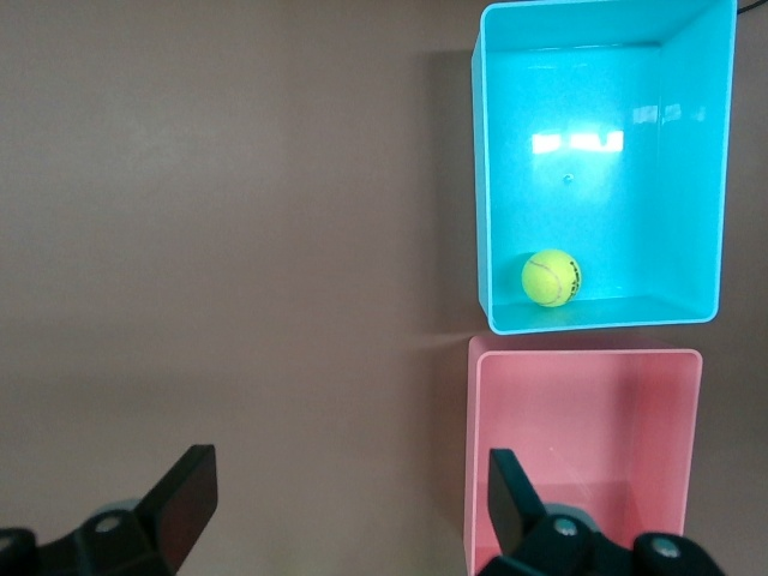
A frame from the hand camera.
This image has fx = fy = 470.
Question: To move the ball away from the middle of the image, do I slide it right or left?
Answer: Right.

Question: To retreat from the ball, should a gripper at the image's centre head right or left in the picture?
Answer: Left.

